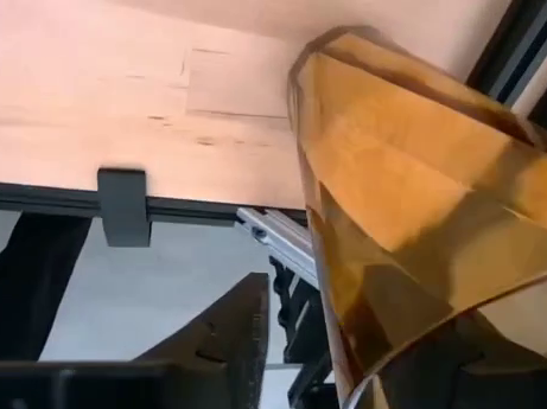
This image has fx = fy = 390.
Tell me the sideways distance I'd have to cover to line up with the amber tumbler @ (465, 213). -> right 3.3 cm
